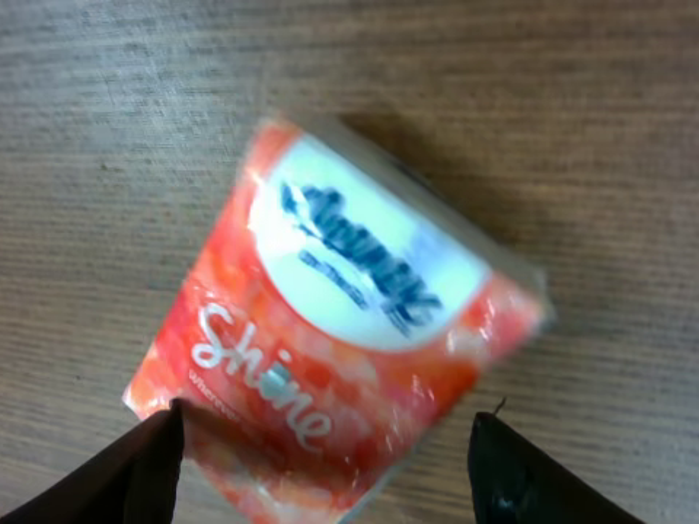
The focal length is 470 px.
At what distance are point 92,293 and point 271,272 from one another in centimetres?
7.2

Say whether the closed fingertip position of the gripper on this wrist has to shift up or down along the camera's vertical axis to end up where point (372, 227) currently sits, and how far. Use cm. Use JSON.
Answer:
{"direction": "up", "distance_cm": 4.0}

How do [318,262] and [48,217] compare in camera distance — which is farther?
[48,217]

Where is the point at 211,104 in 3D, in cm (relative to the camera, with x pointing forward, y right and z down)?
(10.2, -3.0, -3.5)

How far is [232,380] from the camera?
0.09 meters

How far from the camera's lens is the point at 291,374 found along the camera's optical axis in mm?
86

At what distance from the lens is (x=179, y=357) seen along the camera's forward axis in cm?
9.4

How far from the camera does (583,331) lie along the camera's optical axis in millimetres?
98

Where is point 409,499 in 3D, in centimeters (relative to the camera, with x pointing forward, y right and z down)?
(12.0, 1.5, 6.0)

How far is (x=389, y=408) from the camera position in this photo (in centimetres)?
8.4

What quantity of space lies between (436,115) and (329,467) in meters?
0.07

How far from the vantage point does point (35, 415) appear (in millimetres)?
145

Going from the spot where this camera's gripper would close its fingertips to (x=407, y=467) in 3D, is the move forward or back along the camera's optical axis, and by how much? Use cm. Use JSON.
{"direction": "forward", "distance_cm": 2.3}

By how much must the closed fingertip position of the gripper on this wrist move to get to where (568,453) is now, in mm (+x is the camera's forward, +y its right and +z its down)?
(12, 54, 8)

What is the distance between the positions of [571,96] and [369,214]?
1.75 inches

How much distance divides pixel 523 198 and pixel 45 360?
0.456 ft

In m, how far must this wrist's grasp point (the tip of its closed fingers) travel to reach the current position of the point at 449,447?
0.04

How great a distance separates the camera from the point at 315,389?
0.281 ft

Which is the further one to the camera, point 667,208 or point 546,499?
point 667,208

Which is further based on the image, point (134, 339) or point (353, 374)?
point (134, 339)

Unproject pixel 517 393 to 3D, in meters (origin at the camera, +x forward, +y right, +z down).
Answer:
(0.105, 0.037, 0.029)

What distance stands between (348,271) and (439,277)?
1.4cm

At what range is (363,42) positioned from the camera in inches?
3.61

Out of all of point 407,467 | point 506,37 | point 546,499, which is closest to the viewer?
point 546,499

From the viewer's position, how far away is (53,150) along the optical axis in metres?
0.12

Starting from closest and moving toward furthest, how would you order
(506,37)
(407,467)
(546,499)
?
(546,499), (506,37), (407,467)

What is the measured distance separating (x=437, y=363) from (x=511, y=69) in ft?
0.18
